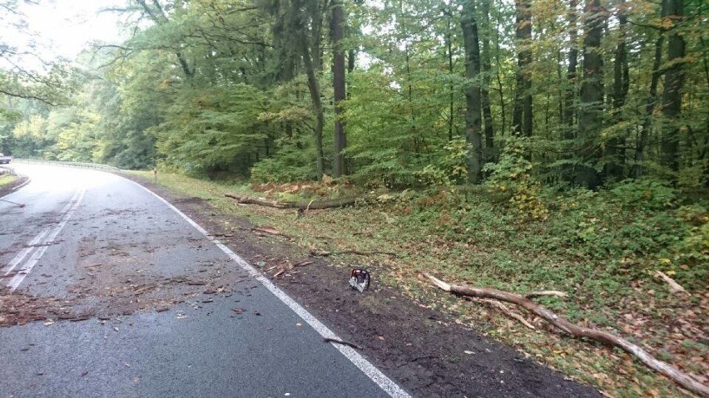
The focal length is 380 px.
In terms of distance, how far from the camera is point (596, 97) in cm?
994

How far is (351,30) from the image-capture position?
16703 mm

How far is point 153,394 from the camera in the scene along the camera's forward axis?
9.80 feet

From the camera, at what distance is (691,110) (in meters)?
9.88

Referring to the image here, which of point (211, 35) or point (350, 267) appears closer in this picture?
point (350, 267)

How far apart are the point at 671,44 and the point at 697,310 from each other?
22.7 feet

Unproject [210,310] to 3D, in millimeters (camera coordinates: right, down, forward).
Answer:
(-1703, 1323, 4539)

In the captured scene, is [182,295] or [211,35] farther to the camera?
[211,35]

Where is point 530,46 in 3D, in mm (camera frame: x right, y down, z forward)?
(4159, -3618, 9039)

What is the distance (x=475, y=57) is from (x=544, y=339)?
926cm

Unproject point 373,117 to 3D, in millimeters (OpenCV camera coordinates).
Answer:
(675, -2940, 13789)

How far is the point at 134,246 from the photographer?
7.48 meters

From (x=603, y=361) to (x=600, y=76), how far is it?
29.0 feet

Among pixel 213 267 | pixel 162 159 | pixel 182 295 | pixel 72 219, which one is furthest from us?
pixel 162 159

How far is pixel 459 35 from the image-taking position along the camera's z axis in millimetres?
13398

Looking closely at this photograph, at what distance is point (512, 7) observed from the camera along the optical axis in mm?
12945

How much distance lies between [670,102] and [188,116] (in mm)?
22004

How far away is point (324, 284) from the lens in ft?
17.8

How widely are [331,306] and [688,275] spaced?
17.4ft

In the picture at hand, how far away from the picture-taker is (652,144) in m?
9.84

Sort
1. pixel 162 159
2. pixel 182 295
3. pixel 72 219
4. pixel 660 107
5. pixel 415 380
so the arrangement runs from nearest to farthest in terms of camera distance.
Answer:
pixel 415 380, pixel 182 295, pixel 660 107, pixel 72 219, pixel 162 159

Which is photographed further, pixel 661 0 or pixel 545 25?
pixel 545 25

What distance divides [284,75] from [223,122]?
5662 mm
